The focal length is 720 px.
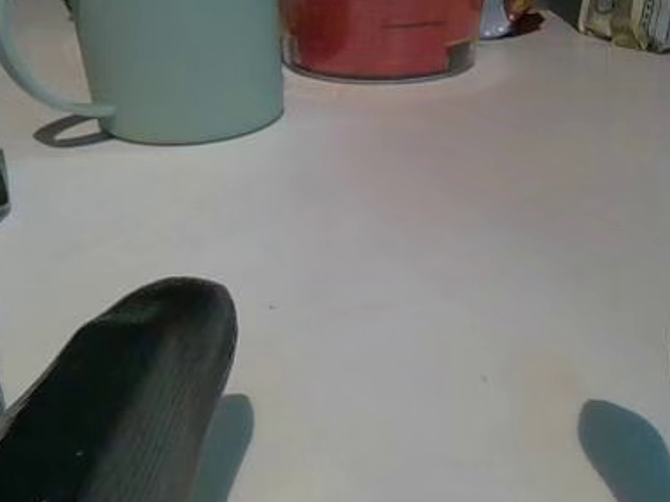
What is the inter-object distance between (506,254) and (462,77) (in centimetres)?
18.5

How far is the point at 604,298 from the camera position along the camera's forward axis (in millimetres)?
179

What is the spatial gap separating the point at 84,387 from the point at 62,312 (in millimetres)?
120

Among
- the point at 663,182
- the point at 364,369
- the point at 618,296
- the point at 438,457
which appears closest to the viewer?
the point at 438,457

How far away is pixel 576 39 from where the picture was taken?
436mm

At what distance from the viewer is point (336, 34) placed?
350 millimetres

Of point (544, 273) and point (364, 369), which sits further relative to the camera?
point (544, 273)

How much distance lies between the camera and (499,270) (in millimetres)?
194

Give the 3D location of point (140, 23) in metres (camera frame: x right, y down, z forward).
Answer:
(-0.069, -0.082, 0.264)

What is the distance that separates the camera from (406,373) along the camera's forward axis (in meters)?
0.158

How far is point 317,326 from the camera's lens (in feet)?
0.575

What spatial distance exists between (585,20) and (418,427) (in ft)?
1.264

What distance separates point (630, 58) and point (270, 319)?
30.6 cm

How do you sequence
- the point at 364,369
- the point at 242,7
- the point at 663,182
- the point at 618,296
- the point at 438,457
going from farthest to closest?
1. the point at 242,7
2. the point at 663,182
3. the point at 618,296
4. the point at 364,369
5. the point at 438,457

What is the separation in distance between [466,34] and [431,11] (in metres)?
0.028

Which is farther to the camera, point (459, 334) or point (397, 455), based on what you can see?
point (459, 334)

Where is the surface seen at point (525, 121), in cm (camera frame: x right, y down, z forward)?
(8.2, -5.6, 30.3)

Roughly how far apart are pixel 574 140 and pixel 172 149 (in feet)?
0.522

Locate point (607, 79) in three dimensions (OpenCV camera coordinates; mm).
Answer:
(140, -88, 356)

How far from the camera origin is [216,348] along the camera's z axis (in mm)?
100

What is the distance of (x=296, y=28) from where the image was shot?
1.197ft

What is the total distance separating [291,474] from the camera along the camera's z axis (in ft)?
0.440

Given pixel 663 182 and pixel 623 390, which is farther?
pixel 663 182
